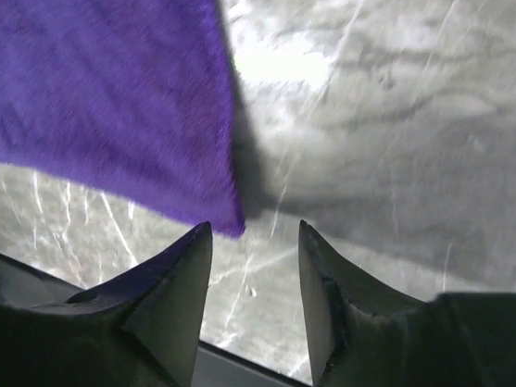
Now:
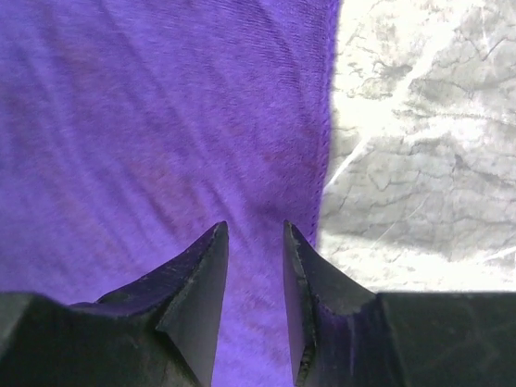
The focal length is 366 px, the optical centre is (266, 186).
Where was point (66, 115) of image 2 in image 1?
out of view
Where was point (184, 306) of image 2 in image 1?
on the gripper
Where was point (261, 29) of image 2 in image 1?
out of view
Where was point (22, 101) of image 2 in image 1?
out of view
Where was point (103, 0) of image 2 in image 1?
out of view
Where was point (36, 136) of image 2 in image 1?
out of view
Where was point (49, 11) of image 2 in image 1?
out of view
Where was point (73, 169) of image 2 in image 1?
out of view
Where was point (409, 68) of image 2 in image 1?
out of view
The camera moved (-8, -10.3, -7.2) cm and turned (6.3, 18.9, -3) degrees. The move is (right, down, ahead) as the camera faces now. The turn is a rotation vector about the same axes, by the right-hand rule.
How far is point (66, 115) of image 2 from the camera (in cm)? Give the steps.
Same point in image 1: out of view, so can't triangulate
Depth by eye ≈ 16.8 cm
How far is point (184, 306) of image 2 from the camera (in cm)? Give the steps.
Same point in image 1: it moves with the camera, so can't triangulate
Depth by eye ≈ 7.9 cm
